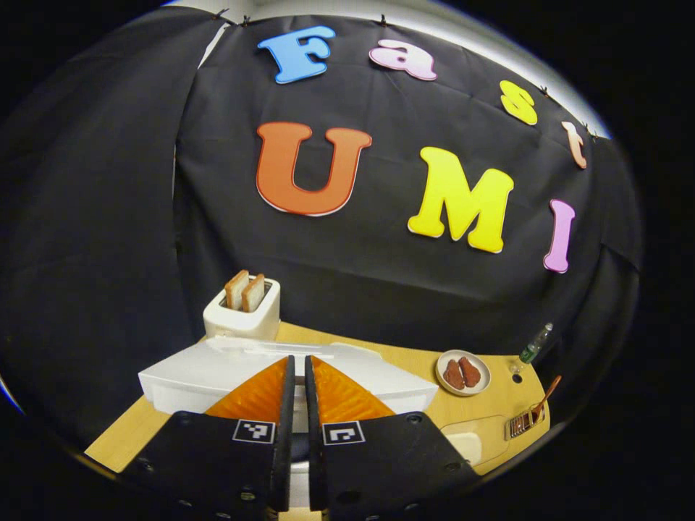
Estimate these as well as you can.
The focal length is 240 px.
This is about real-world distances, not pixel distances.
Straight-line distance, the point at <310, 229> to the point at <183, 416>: 60.1 centimetres.
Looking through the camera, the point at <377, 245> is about 64.4 centimetres away.
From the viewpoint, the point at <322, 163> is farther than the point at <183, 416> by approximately 53.1 centimetres.
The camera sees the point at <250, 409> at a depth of 6.3 centimetres.
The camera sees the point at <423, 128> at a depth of 54.0 centimetres.
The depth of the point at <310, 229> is 62.1 centimetres.
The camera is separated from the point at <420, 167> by 58.2 centimetres.
